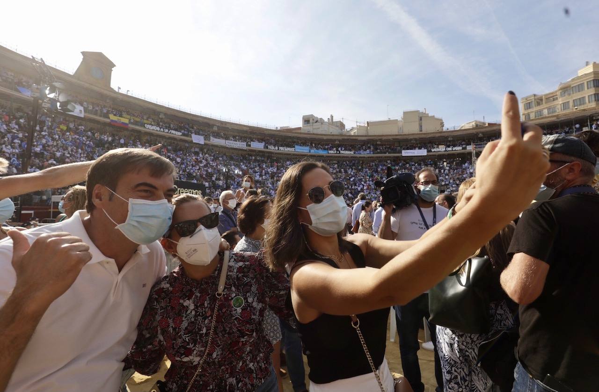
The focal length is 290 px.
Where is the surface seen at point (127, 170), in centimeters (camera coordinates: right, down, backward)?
(-104, -16, -175)

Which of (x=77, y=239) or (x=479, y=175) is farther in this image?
(x=77, y=239)

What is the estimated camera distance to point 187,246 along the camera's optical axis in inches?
71.3

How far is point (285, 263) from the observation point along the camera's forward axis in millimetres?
1594

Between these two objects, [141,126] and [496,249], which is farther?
[141,126]

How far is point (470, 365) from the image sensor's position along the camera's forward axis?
2.28 m

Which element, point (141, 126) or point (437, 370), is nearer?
point (437, 370)

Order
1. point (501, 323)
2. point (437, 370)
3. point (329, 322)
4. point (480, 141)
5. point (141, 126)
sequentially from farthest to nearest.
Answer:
point (480, 141) > point (141, 126) > point (437, 370) > point (501, 323) > point (329, 322)

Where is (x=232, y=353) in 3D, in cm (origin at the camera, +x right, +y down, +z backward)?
(-40, 94, -172)

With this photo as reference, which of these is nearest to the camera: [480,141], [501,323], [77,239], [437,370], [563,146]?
[77,239]

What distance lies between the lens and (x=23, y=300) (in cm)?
105

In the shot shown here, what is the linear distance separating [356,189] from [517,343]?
3632 cm

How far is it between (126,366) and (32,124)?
14.5 metres

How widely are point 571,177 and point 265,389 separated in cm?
233

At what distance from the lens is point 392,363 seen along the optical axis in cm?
419

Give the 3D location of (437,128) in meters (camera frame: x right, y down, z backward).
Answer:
(24.70, -12.04, -51.94)

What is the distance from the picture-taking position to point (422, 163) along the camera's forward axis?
40.6 m

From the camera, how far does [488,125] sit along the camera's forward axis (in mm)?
40938

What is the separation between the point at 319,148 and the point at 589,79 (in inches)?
1753

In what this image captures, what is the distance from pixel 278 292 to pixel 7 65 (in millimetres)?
31161

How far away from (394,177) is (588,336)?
2.43m

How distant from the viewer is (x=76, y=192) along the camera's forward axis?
352 cm

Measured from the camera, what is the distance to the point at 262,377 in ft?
5.94
